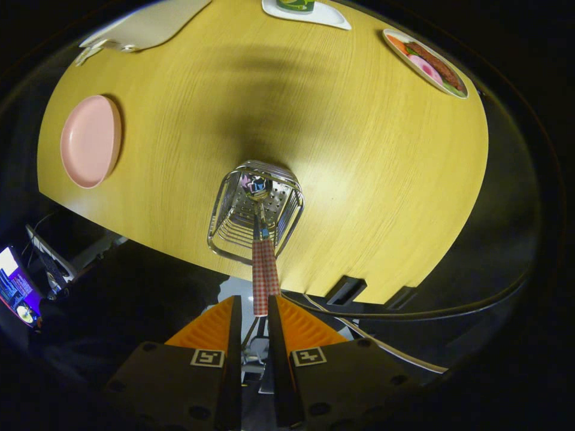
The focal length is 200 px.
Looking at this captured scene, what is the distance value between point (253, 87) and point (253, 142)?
88 mm

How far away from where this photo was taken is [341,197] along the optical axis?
10.55 inches

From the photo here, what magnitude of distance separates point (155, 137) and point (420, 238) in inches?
18.93

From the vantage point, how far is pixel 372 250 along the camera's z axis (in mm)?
309

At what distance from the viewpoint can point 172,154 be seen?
24.3 centimetres

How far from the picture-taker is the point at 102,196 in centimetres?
27.3

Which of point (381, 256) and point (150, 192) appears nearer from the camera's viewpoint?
point (150, 192)

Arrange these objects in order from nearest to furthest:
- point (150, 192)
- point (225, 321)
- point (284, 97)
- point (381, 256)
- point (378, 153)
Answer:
point (225, 321)
point (284, 97)
point (378, 153)
point (150, 192)
point (381, 256)

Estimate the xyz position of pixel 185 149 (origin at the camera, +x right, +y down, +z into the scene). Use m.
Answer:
(-0.141, -0.112, 0.240)

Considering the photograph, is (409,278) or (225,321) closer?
(225,321)

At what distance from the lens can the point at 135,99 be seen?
190 mm

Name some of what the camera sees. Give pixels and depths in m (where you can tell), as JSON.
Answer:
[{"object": "pink plate", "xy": [90, 142]}, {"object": "wire cutlery holder", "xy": [256, 212]}, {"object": "spoon", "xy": [265, 276]}, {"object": "table", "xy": [377, 180], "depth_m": 0.252}]

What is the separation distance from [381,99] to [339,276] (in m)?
0.338

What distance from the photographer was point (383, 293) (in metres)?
0.361

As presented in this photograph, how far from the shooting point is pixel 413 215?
0.273m

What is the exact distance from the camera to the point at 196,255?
330mm

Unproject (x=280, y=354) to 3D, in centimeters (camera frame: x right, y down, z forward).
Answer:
(0.0, 7.2, 6.8)

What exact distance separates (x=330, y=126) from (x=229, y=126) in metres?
0.131
